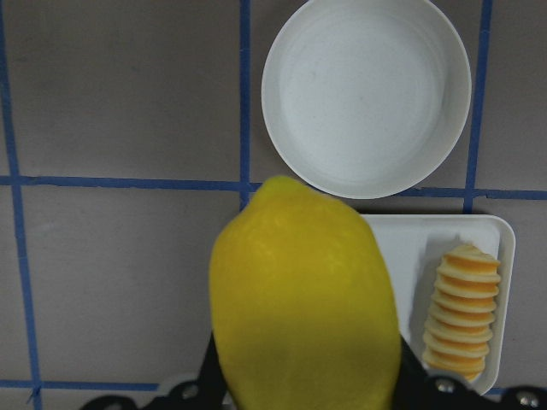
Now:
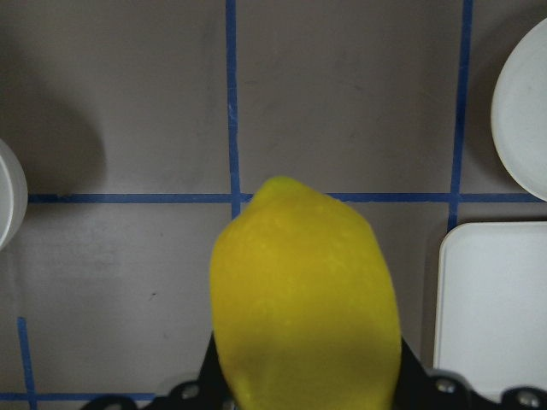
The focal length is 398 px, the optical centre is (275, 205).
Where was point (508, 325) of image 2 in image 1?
hidden
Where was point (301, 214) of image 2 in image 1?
moved
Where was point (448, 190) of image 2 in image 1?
[237, 179]
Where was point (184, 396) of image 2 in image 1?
on the gripper
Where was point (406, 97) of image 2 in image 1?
[186, 80]
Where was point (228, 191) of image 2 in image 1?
[7, 173]
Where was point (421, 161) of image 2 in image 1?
[207, 148]
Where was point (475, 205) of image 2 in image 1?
hidden
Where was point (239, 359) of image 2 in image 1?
moved
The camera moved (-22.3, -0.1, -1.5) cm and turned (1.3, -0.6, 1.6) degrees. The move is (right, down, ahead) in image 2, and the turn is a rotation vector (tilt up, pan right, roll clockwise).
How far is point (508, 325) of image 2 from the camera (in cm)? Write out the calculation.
Same point in image 1: hidden, so can't triangulate
Estimated depth ~ 45.8 cm
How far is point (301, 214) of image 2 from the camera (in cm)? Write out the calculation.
Same point in image 1: it moved, so can't triangulate
Estimated depth ~ 13.2 cm
